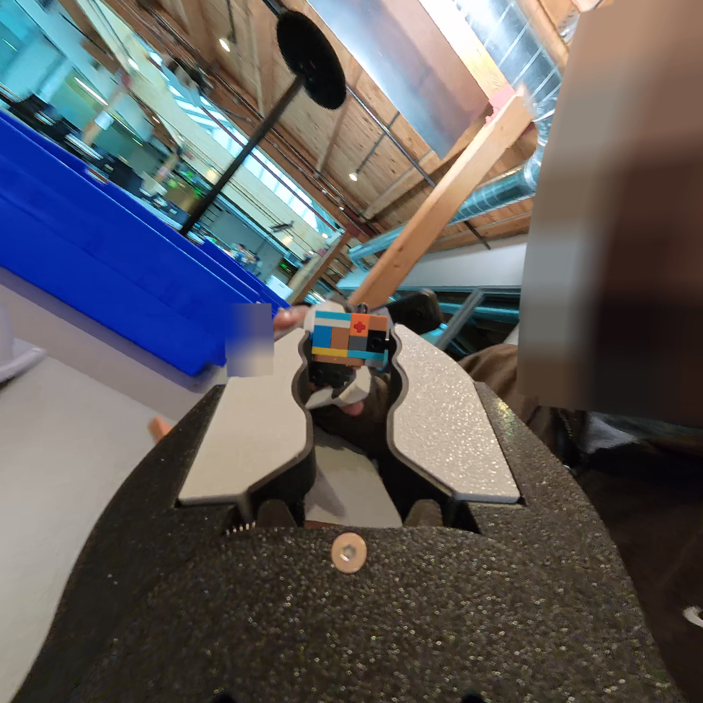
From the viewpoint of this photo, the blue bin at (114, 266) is 0.3 meters away.
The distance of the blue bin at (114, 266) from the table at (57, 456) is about 0.2 meters.
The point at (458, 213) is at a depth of 2.9 meters.
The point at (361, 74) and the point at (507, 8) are 2.5 meters apart.
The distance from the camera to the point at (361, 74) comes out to 3.3 meters.
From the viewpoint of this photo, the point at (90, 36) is 4.9 meters away.
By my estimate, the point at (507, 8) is 1.4 meters from the camera.
